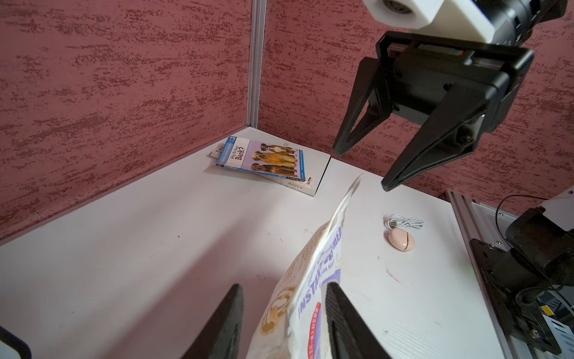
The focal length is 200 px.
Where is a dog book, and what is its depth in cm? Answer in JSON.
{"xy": [246, 155], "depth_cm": 55.5}
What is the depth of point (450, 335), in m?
0.300
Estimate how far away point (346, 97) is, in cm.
65.9
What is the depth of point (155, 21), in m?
0.407
